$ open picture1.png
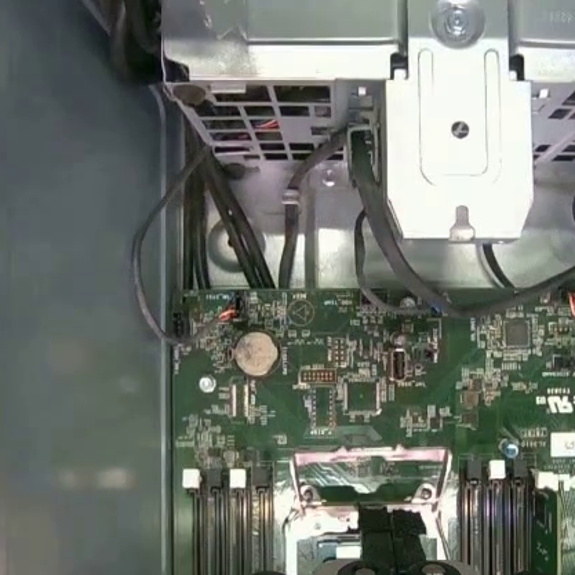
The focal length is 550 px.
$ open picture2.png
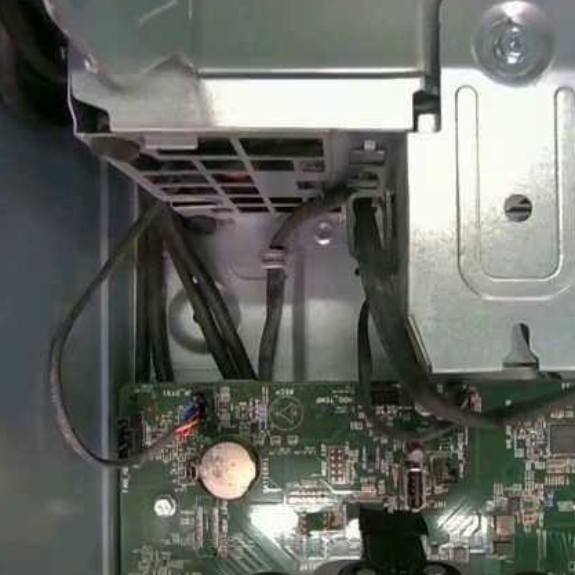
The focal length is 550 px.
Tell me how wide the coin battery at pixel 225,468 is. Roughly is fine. 2cm
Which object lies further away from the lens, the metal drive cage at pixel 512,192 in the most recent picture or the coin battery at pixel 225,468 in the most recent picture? the coin battery
